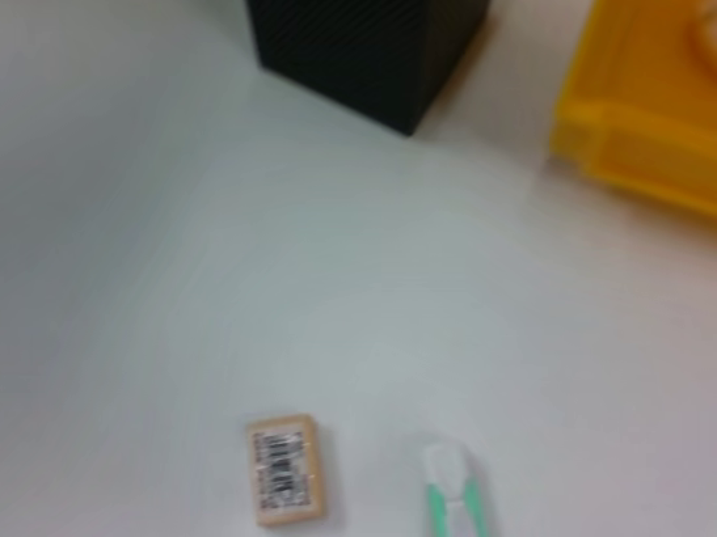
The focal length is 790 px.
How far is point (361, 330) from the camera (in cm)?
28.4
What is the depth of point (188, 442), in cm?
27.2
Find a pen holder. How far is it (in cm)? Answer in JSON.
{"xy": [363, 0], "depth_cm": 25.2}
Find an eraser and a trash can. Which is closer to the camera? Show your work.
Eraser: at (286, 470), depth ≈ 25.5 cm
Trash can: at (652, 80), depth ≈ 31.5 cm
Compare the depths: 25.5 < 31.5
Closer to the camera: eraser
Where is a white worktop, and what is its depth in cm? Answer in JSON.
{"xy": [116, 237], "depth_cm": 30.3}
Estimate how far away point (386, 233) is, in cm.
29.8
